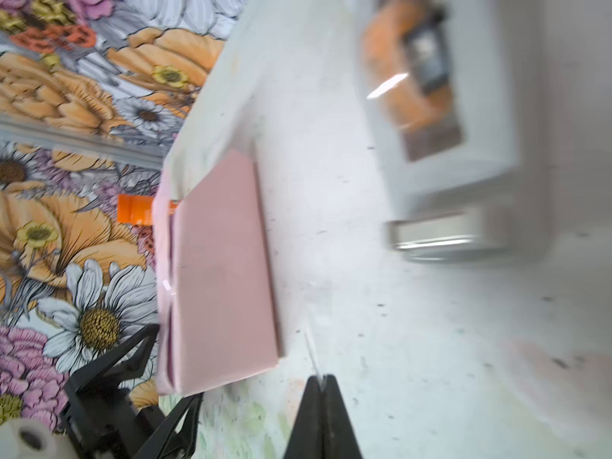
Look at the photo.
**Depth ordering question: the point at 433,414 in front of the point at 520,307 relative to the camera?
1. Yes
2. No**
2.

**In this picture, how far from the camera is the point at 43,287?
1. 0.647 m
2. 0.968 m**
1.

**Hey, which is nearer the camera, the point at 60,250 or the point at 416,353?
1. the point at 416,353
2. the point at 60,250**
1.

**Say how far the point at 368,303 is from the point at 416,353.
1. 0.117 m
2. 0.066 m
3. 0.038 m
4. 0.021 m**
3.

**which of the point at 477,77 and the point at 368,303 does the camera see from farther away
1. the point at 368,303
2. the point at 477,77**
1.

